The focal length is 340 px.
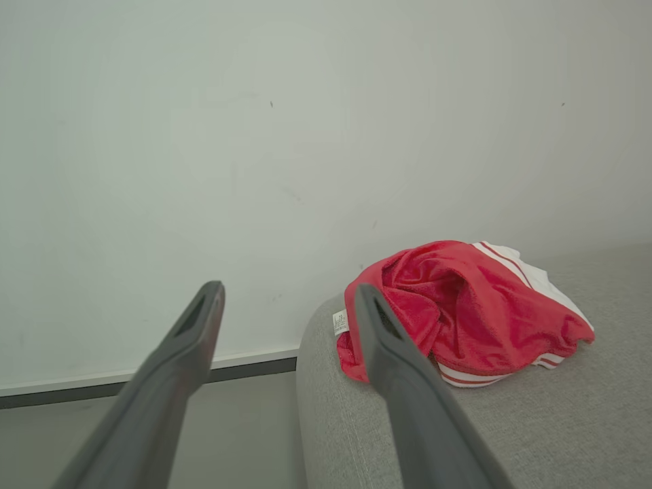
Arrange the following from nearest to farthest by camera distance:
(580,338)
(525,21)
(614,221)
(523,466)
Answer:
(523,466) < (580,338) < (525,21) < (614,221)

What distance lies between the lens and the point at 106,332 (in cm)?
67.7

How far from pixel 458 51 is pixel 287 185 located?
36.7cm

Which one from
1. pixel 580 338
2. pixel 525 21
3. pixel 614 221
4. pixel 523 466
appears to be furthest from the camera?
pixel 614 221

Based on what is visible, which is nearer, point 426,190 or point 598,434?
point 598,434

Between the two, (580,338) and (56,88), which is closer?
(580,338)

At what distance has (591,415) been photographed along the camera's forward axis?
238 millimetres

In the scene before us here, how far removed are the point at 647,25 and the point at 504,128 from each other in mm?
303

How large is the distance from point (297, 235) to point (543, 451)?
523 mm

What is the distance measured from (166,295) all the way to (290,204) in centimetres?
32.8

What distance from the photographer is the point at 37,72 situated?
0.499m

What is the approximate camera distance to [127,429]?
5.5 cm

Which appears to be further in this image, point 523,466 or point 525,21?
point 525,21

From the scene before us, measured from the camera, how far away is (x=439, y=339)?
307mm

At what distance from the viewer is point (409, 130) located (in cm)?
64.0

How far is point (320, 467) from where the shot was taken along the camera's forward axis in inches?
11.64

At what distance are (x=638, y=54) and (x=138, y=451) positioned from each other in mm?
935

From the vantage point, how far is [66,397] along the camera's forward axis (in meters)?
0.710

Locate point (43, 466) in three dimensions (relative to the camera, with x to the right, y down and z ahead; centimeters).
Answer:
(-56.6, 44.5, 56.2)

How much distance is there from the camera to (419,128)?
64.2 cm

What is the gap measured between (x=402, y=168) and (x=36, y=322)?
32.64 inches

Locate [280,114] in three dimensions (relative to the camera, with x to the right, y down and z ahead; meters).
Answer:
(-0.082, -0.226, 0.591)

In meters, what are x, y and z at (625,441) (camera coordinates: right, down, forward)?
(0.198, 0.130, 0.218)
